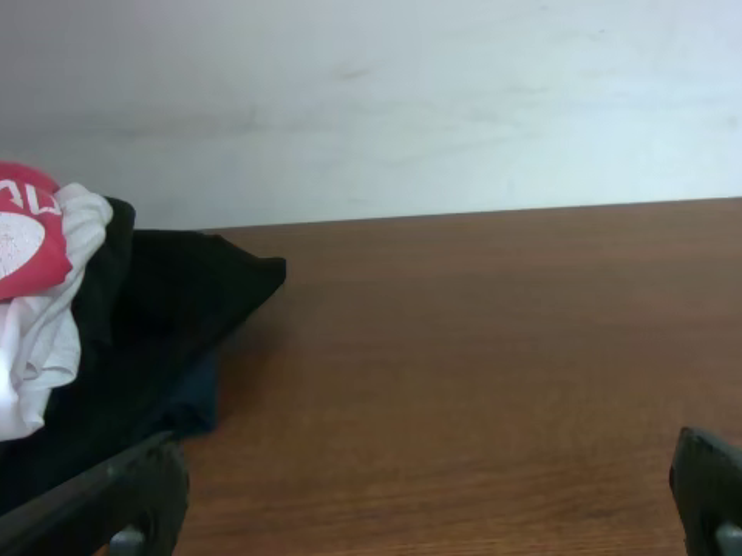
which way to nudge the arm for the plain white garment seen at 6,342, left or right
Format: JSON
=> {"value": "left"}
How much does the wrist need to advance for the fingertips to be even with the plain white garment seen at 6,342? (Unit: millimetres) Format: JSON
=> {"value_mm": 130}
